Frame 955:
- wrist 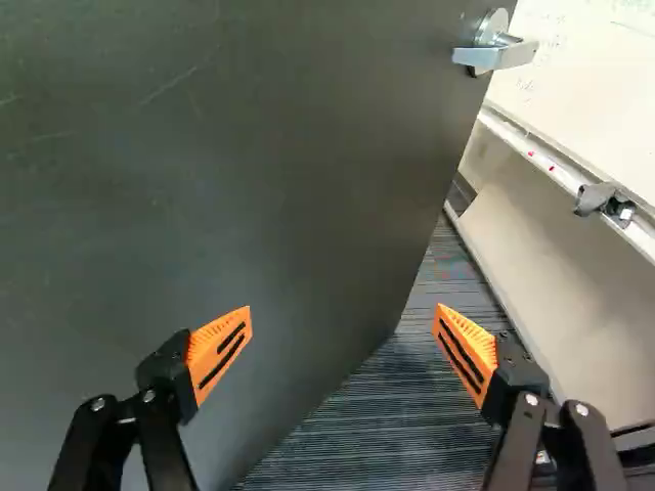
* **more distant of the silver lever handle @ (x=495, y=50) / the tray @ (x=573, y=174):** tray
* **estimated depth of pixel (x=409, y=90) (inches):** 13.0
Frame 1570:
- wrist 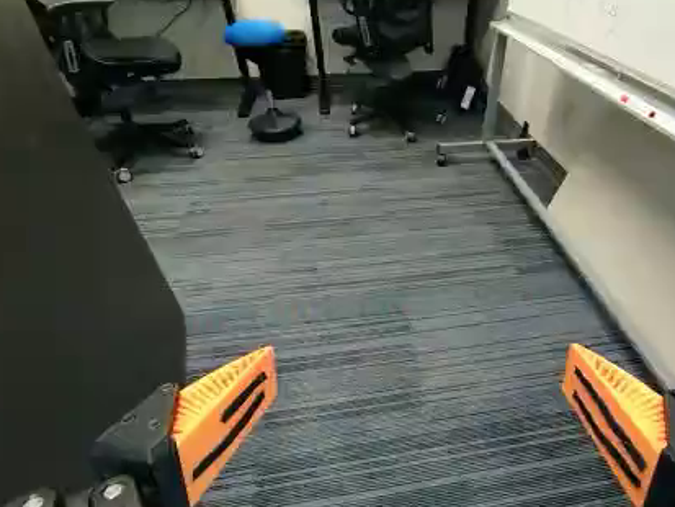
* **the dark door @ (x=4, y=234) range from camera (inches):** 24.5
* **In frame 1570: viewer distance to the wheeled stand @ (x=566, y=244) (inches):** 52.9
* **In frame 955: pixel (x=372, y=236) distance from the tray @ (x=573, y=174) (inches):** 29.2
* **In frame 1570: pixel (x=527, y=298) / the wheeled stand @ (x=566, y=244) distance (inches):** 10.9
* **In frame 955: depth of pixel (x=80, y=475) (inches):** 2.9
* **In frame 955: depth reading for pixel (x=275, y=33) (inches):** 7.8
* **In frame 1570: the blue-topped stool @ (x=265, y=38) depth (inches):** 85.3
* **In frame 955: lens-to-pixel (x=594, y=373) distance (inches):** 31.4
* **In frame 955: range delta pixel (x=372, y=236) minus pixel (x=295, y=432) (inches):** -14.1
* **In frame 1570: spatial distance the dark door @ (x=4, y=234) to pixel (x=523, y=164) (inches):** 82.8
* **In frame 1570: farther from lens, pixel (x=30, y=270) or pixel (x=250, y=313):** pixel (x=250, y=313)
